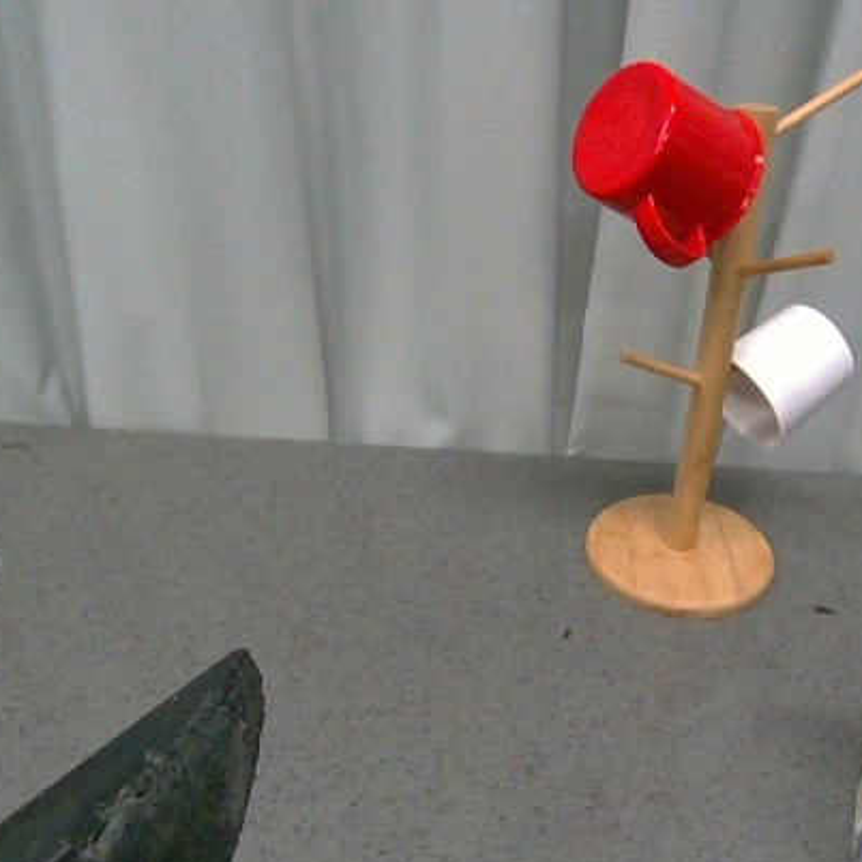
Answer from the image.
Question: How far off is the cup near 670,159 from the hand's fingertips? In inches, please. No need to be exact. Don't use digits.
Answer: Fourteen inches

